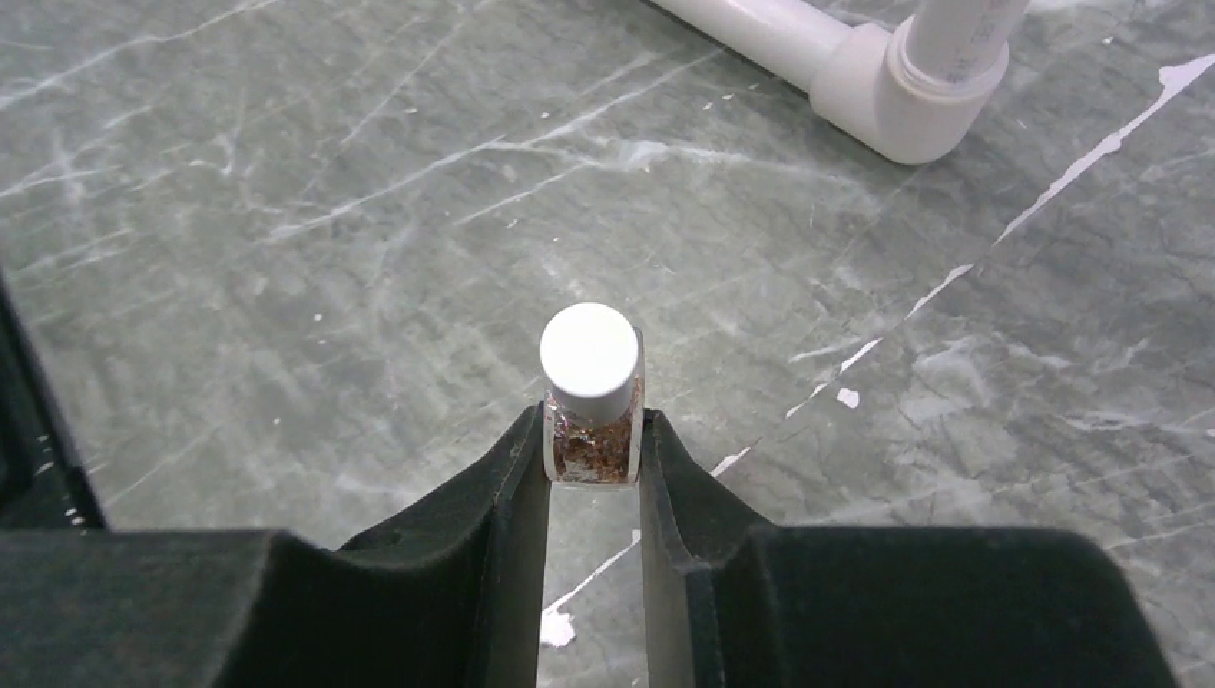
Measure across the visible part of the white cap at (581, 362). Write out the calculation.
Physical size: about 1.5 cm
Opposite edges: (542, 362), (636, 362)
Apparent size = 636 - 542 = 94 px
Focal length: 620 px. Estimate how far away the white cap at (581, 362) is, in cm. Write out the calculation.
Depth = focal length * physical size / apparent size = 620 * 1.5 / 94 = 9.9 cm
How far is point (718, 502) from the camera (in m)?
0.09
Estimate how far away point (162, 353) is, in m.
0.27
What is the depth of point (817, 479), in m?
0.20
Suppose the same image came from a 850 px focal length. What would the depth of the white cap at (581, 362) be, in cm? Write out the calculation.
Depth = focal length * physical size / apparent size = 850 * 1.5 / 94 = 13.6 cm
